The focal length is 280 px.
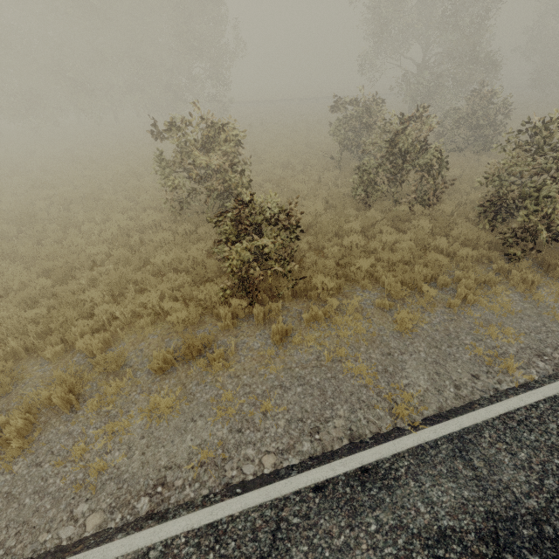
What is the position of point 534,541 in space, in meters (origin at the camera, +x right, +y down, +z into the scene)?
(2.91, 2.98, 3.18)

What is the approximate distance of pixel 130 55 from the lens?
886 inches

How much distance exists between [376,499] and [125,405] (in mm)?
4193

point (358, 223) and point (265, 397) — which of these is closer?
point (265, 397)

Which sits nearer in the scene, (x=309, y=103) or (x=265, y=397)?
(x=265, y=397)

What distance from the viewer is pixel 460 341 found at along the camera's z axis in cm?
576

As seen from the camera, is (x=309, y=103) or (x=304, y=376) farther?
(x=309, y=103)

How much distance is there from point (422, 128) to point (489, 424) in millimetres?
9384

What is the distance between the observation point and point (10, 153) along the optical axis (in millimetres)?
20578

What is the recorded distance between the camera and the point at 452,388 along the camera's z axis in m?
4.91

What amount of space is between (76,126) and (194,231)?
29999 mm

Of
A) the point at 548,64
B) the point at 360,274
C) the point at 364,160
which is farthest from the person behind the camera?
the point at 548,64

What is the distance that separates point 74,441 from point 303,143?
2081 cm

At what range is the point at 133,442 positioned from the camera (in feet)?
14.4

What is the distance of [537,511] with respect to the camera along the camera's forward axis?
339cm

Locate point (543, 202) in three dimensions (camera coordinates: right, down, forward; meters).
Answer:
(6.57, -1.92, 6.95)

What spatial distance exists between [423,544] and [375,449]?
106cm

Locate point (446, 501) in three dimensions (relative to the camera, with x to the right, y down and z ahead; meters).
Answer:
(2.10, 2.79, 3.51)

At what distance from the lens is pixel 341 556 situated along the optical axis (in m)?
3.15

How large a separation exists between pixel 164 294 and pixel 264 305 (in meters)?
2.60

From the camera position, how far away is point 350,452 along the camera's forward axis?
4055mm

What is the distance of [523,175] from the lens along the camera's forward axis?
23.4ft

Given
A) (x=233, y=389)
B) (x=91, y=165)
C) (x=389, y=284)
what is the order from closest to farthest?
(x=233, y=389) → (x=389, y=284) → (x=91, y=165)
